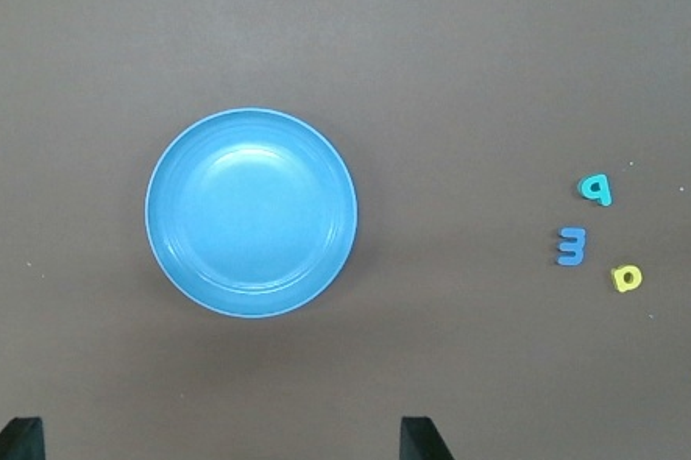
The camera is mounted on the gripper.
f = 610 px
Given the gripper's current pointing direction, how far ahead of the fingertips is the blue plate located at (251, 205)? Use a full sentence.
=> Ignoring sideways offset, the blue plate located at (251, 205) is ahead of the fingertips along the tool axis by 41.4 centimeters.
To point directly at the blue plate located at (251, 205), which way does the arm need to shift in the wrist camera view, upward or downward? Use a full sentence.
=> In the wrist camera frame, the gripper points at the blue plate located at (251, 205) by going up.
